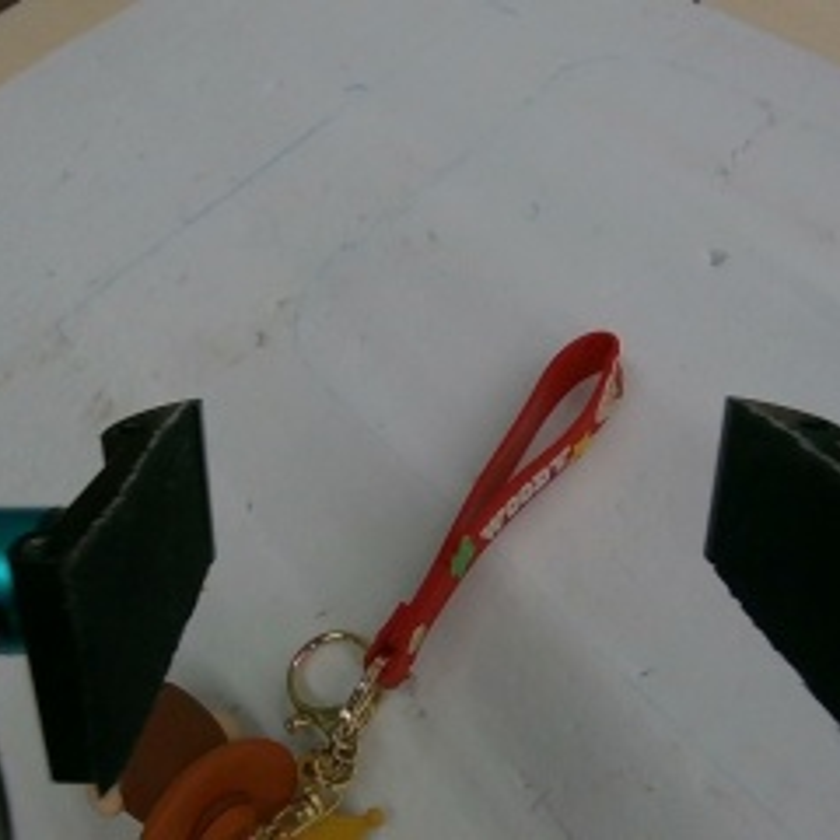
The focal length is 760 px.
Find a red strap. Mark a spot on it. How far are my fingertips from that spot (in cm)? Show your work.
Where the fingertips would meet: at (440, 463), depth ≈ 11.2 cm
Red strap: at (509, 488), depth ≈ 19.1 cm
Forward = object depth - fingertip depth = 19.1 - 11.2 = 7.9 cm
Right of the fingertips ≈ 2.3 cm
Down from the fingertips ≈ 1.1 cm
Straight-line distance = √(forward² + right² + down²) = √(7.9² + 2.3² + 1.1²) = 8.3 cm
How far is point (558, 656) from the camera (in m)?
0.18
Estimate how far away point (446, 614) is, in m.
0.19
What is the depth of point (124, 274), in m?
0.27
